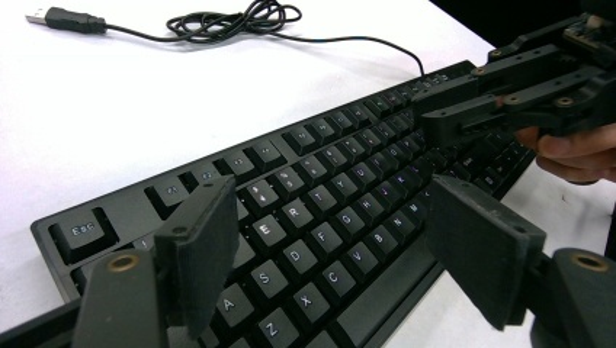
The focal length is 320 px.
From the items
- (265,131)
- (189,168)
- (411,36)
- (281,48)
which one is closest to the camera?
(189,168)

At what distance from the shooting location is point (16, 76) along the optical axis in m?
0.186

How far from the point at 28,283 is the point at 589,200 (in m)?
0.431

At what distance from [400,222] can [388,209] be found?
0.41 inches

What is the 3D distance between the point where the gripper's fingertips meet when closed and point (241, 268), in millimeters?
59

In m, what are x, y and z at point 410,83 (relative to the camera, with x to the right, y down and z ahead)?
(0.097, -0.086, 0.297)

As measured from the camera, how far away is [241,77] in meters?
0.253

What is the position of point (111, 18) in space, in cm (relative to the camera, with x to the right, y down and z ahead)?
(-15.5, -12.4, 24.7)

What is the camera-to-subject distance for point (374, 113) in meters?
0.248

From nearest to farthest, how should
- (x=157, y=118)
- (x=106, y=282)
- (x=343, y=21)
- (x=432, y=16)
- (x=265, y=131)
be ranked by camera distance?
(x=106, y=282), (x=157, y=118), (x=265, y=131), (x=343, y=21), (x=432, y=16)

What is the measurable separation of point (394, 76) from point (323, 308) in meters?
0.268

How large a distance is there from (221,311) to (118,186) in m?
0.090

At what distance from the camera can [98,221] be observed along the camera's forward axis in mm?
132

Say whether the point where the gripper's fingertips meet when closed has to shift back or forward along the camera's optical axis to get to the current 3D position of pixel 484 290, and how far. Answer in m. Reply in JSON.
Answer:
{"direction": "back", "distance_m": 0.037}

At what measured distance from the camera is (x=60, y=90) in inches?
7.47

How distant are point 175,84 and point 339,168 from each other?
132mm

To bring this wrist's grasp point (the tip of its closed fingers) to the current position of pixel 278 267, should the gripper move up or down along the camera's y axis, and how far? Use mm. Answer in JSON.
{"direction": "down", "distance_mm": 36}

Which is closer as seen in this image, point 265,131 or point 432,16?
point 265,131

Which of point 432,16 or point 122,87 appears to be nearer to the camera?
point 122,87

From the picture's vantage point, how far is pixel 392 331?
0.151 m

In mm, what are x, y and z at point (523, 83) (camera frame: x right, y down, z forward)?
(141, -59, 204)

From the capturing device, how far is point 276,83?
0.263 meters

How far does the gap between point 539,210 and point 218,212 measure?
0.967 feet

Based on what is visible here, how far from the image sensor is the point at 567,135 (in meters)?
0.181

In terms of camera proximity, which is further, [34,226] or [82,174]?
[82,174]

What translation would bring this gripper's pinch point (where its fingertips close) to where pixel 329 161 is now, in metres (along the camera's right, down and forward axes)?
(0.003, -0.015, 0.081)

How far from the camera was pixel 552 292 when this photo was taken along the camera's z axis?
0.061 m
